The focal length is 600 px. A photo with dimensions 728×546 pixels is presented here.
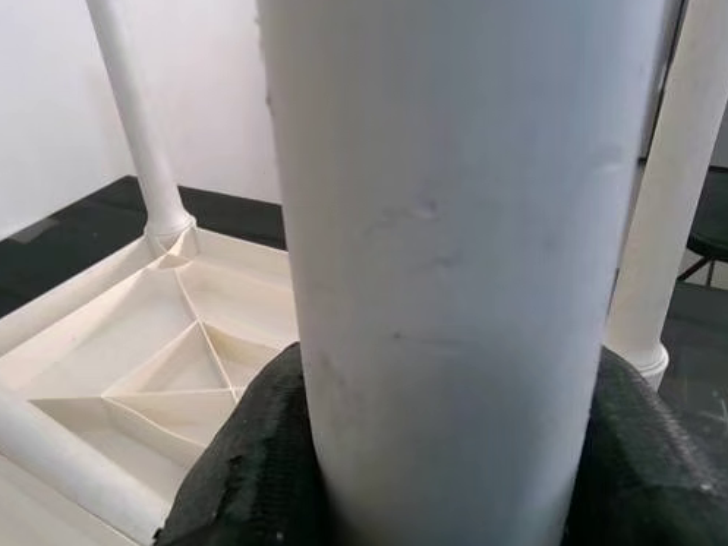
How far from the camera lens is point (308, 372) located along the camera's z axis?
0.062 metres

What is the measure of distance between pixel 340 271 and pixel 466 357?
0.045 feet

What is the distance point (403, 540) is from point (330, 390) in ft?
0.059

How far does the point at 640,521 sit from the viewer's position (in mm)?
55

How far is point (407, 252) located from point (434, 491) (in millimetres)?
24

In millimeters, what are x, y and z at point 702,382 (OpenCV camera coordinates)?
(272, 88, 463)

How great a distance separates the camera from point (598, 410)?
6.6 cm

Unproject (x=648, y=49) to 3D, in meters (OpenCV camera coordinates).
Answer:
(0.025, -0.020, 0.052)

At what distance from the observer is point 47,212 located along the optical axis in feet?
2.636

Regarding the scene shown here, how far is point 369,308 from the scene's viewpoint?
0.177 ft

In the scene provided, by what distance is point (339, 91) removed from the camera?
0.052 metres

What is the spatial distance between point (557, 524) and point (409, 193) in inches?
1.62

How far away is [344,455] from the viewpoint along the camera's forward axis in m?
0.061

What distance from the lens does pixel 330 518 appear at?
0.068 metres

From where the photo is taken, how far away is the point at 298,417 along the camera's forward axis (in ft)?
0.228

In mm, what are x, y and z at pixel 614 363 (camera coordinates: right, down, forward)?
(31, 11, 73)
